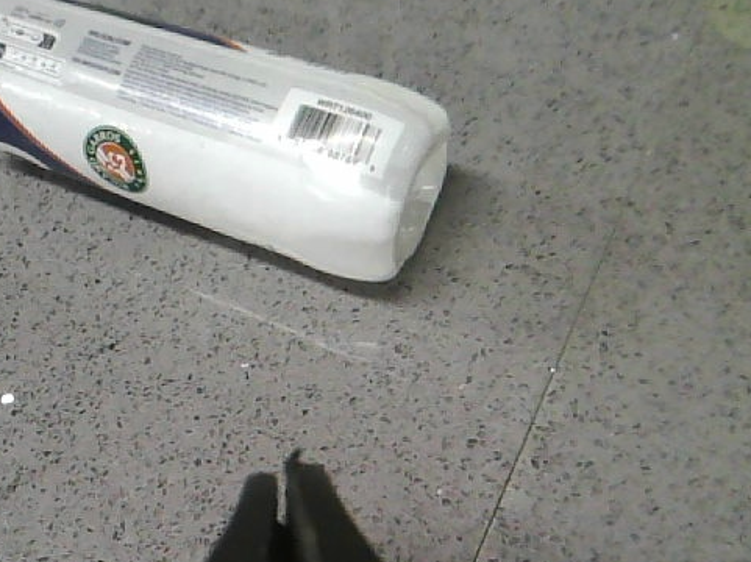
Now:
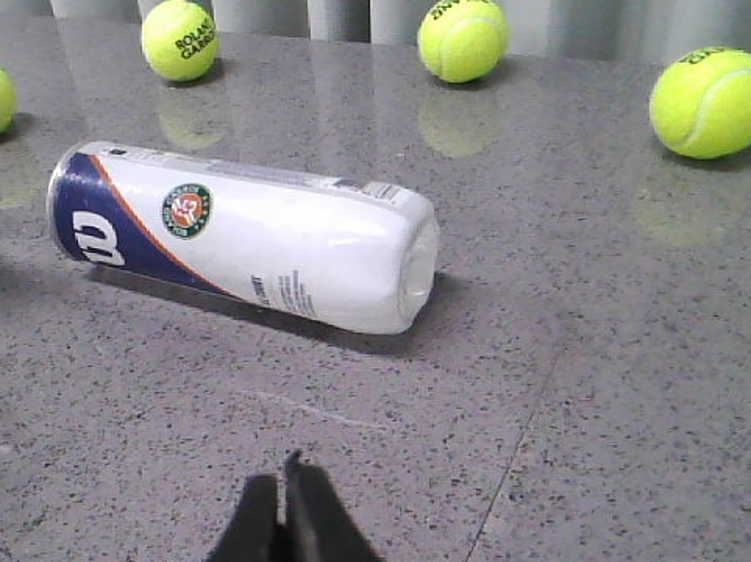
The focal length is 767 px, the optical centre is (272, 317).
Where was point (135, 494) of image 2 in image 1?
[116, 452]
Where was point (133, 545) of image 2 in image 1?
[119, 519]
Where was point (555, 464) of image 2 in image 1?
[585, 419]
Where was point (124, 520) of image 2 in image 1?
[107, 487]
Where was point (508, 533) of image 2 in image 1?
[528, 509]
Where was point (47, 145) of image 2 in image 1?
out of view
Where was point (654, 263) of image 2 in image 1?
[727, 119]
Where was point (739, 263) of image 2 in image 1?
out of view
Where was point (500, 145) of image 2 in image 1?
out of view
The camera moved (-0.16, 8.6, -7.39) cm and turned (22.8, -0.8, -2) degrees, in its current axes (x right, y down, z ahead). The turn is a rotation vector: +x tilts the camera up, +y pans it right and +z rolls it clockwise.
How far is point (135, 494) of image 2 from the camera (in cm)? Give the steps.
Same point in image 1: (116, 452)
Lens distortion: small
Without the rotation = (116, 452) rotated by (-22.8, 0.8, 2) degrees = (91, 803)
Parallax in y = 803 - 494 = 309 px
Pixels from centre = 803 - 317 = 486 px
Depth = (focal length * move down - pixels from centre * move ahead) / parallax = (767 * 8.6 - 486 * (-7.39)) / 309 = (6596.2 - (-3591.54)) / 309 = 10187.74 / 309 = 33.0 cm
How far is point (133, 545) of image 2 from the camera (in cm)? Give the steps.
Same point in image 1: (119, 519)
Lens distortion: small
Without the rotation = (119, 519) rotated by (-22.8, 0.8, 2) degrees = (84, 898)
Parallax in y = 898 - 545 = 353 px
Pixels from centre = 898 - 317 = 581 px
Depth = (focal length * move down - pixels from centre * move ahead) / parallax = (767 * 8.6 - 581 * (-7.39)) / 353 = (6596.2 - (-4293.59)) / 353 = 10889.79 / 353 = 30.8 cm
